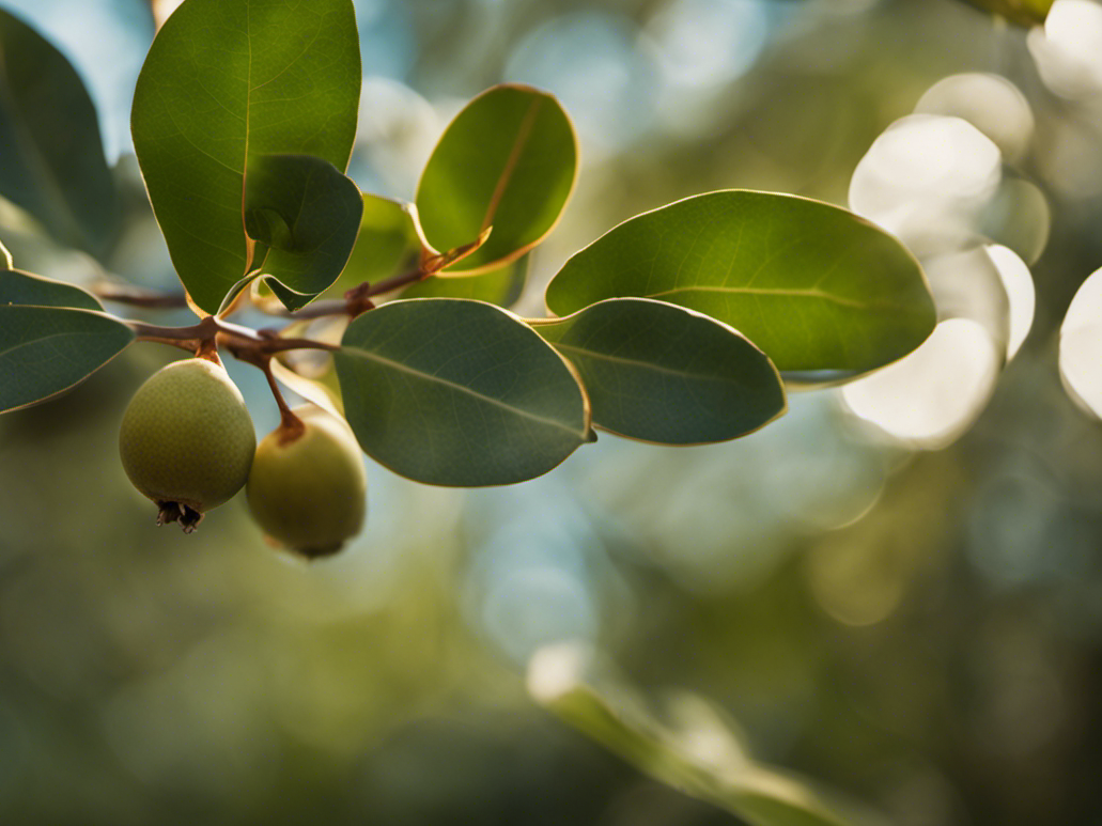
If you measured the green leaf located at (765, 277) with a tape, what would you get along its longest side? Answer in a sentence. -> At its longest, the green leaf located at (765, 277) measures roughly 5.6 centimeters.
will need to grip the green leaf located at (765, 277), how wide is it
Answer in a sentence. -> The span of the green leaf located at (765, 277) from edge to edge is 2.4 centimeters.
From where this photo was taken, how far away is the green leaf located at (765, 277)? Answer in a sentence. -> The green leaf located at (765, 277) lies at roughly 14.6 centimeters from the camera.
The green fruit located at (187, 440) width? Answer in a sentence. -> The width of the green fruit located at (187, 440) is 2.1 centimeters.
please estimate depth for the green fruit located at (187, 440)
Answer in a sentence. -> In camera coordinates, the green fruit located at (187, 440) has a depth of 14.1 centimeters.
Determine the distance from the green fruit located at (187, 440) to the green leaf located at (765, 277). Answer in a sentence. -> The vector from the green fruit located at (187, 440) to the green leaf located at (765, 277) has a length of 9.2 centimeters.
